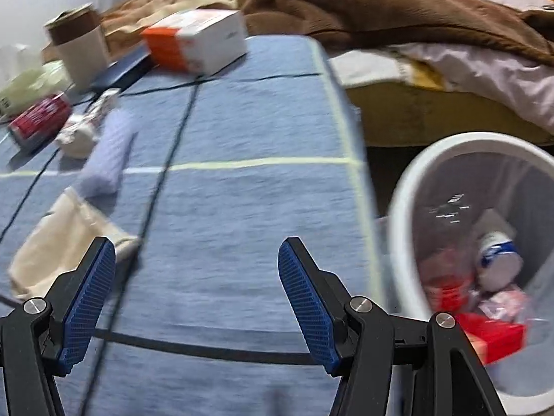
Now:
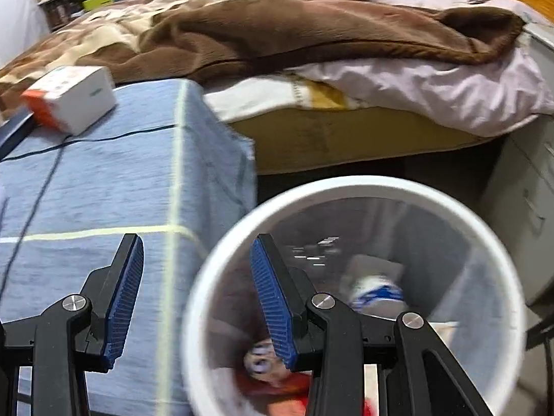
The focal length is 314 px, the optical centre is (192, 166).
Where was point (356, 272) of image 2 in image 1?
[481, 227]
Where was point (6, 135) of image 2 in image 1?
[121, 71]
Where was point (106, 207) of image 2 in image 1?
[273, 138]
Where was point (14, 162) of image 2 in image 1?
[135, 97]
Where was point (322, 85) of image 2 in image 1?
[423, 65]
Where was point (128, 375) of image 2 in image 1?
hidden
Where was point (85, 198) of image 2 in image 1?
[244, 130]
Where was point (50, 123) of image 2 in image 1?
[176, 62]
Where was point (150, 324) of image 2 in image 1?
[356, 250]
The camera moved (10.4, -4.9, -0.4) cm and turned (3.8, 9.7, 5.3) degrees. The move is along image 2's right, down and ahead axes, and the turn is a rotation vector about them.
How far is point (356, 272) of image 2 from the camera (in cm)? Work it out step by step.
In image 1: (481, 227)
Lens distortion: too large to triangulate
Depth by eye: about 25.5 cm
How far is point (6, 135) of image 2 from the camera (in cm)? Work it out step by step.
In image 1: (121, 71)
Lens distortion: too large to triangulate
Depth by eye: about 43.6 cm
